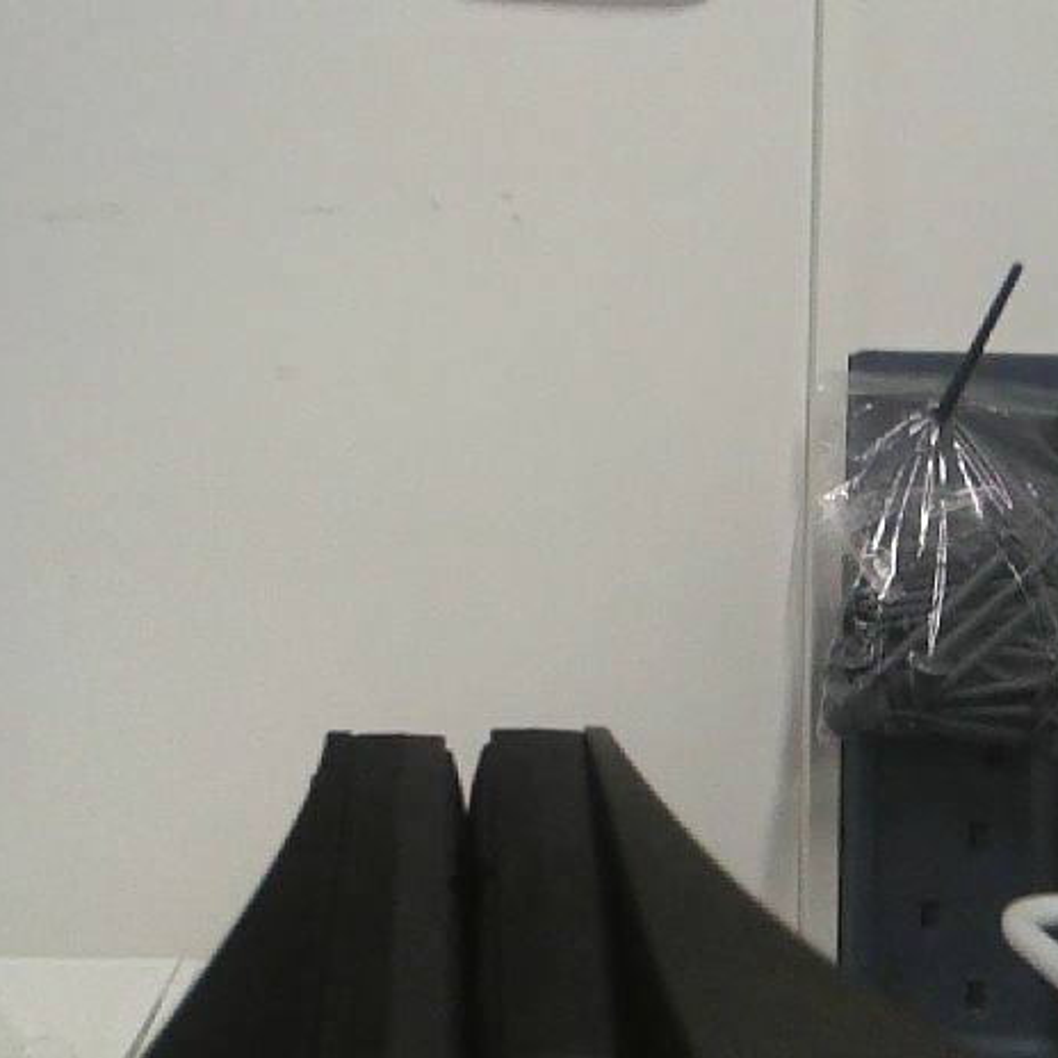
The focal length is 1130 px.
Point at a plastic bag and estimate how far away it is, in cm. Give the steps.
Location: (949, 514)
Edges: (947, 737), (960, 402)
Size in the image = √((960 − 947)² + (737 − 402)²) = 335 px
Real size ≈ 24.0 cm
Distance from the camera = focal length × real size ÷ size in the image = 1130 × 24.0 ÷ 335 = 81.0 cm
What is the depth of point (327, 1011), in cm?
7.3
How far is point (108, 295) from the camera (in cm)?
85.4
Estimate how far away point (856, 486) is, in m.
0.820
